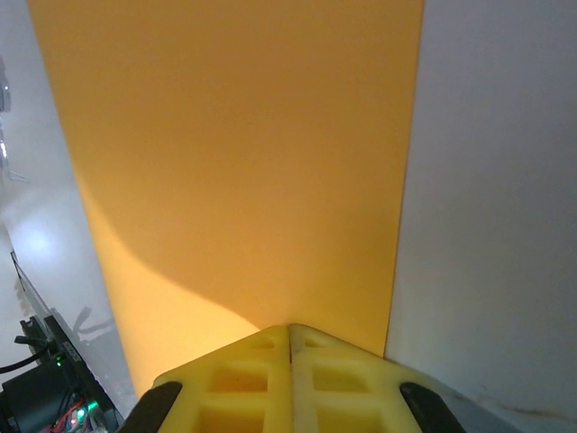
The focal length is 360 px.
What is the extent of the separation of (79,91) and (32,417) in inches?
14.33

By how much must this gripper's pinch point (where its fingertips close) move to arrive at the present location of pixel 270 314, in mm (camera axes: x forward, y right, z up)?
(3, -6, 7)

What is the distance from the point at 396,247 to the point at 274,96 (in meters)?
0.038

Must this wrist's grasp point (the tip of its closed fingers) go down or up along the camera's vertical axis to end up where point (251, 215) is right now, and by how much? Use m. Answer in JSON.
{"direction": "up", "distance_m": 0.034}

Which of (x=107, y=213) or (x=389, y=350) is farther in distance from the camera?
(x=107, y=213)

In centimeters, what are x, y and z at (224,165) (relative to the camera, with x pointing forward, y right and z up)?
(9.1, -1.6, 1.3)

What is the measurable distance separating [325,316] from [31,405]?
0.413 metres

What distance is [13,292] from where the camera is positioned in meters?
0.609

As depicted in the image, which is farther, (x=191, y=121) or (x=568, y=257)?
(x=191, y=121)

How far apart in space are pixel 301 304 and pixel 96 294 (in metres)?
0.205

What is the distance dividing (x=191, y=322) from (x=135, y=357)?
108 millimetres

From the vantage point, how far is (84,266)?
0.240 metres

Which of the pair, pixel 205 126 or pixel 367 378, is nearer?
pixel 367 378

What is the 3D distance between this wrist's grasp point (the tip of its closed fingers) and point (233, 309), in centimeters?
2.4

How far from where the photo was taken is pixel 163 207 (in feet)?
0.403

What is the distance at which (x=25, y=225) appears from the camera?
0.388 metres

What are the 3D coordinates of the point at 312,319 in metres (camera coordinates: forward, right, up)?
(0.085, 0.006, -0.025)

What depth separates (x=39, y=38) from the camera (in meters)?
0.168

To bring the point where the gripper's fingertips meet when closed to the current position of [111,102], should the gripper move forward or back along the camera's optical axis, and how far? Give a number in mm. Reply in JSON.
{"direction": "forward", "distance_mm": 35}

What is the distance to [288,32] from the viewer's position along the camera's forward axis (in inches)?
2.56

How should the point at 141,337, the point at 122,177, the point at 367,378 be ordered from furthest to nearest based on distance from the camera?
1. the point at 141,337
2. the point at 122,177
3. the point at 367,378

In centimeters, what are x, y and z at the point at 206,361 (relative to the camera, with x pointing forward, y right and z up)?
(7.1, -1.6, -2.9)

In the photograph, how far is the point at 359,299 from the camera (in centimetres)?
7.2

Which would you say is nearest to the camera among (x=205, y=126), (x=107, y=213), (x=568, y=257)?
(x=568, y=257)

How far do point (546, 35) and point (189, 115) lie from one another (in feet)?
0.256

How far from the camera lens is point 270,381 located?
0.065 m

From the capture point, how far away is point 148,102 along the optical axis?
0.359ft
